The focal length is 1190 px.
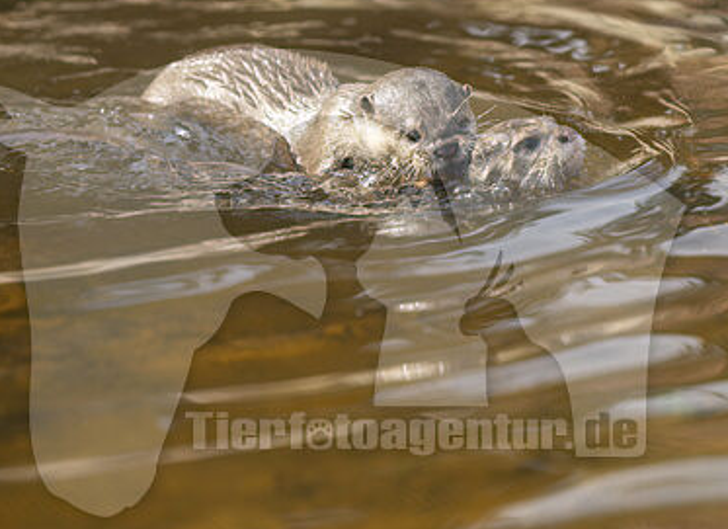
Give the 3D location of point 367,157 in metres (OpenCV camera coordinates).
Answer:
(0.01, -0.36, 4.01)

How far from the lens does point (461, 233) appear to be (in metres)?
3.34

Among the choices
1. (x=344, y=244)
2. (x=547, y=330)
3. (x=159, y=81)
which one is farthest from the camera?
(x=159, y=81)

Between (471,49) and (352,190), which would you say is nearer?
(352,190)

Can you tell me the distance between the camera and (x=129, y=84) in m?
5.02

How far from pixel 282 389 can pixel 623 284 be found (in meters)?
0.96

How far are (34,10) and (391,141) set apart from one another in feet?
9.01

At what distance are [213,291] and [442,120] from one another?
130cm

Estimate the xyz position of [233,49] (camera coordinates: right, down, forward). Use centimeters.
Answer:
(-51, -83, 466)

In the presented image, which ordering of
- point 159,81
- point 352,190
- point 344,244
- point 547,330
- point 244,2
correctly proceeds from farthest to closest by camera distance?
point 244,2
point 159,81
point 352,190
point 344,244
point 547,330

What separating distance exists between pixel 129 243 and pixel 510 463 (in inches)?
54.4

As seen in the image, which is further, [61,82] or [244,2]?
[244,2]

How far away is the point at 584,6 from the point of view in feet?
19.3

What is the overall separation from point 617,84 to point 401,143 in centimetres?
134

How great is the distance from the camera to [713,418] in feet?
7.71

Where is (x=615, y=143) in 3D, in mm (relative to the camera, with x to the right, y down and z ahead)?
(870, -417, 4167)

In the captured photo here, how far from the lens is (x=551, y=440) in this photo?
2.30m

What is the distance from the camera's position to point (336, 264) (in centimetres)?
314

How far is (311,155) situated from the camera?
4237 mm

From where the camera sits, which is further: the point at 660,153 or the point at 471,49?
the point at 471,49

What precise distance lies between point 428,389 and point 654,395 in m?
0.46

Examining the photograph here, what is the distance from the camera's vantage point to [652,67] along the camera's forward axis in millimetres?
5036

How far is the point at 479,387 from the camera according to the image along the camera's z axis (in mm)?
2466
